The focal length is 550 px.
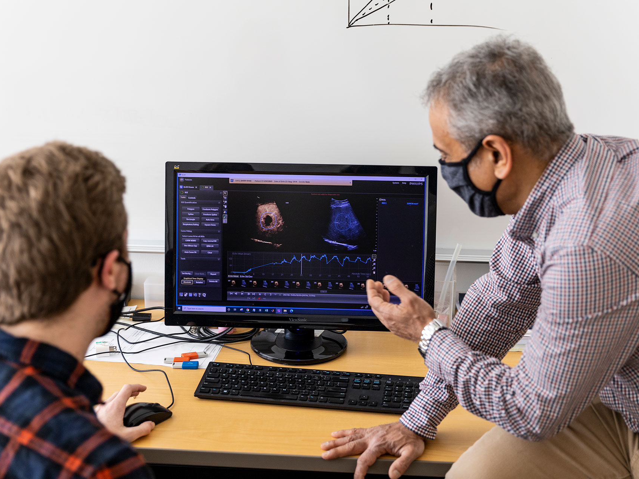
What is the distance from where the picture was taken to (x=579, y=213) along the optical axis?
0.96 m

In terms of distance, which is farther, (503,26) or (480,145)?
(503,26)

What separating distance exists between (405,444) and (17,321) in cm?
80

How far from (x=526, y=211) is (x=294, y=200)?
65cm

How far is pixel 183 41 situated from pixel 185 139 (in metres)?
0.30

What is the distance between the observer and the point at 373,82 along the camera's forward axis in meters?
1.72

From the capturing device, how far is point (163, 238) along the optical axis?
1871mm

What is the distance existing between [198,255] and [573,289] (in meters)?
0.99

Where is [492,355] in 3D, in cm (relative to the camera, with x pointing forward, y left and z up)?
(139, -44, -29)

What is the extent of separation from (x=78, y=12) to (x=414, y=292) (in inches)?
52.6

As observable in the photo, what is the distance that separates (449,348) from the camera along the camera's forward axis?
3.71ft

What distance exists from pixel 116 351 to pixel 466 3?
4.78ft

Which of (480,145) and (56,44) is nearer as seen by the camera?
(480,145)

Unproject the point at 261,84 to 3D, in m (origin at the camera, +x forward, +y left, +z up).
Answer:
(1.73, 0.18, 0.49)

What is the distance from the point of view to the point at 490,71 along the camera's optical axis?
1.04 metres

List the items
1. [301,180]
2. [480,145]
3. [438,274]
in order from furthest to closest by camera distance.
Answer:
[438,274], [301,180], [480,145]

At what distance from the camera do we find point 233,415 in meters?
1.28

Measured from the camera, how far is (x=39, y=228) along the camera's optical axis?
2.39 ft

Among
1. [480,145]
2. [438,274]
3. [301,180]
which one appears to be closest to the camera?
[480,145]

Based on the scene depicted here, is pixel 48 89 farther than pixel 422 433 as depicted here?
Yes

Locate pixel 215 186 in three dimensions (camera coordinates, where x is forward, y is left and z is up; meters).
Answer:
(1.52, 0.29, 0.15)

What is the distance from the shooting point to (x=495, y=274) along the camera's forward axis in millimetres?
1333

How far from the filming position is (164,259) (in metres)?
1.84
